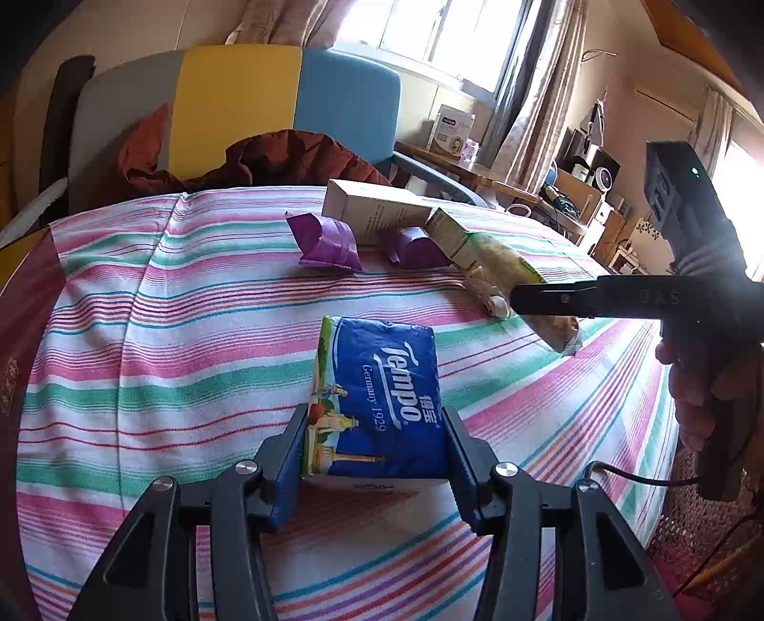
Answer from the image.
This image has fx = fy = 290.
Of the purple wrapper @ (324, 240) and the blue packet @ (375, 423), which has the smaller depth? The blue packet.
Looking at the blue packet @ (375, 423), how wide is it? About 48 mm.
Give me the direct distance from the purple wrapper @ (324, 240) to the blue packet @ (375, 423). About 137 mm.
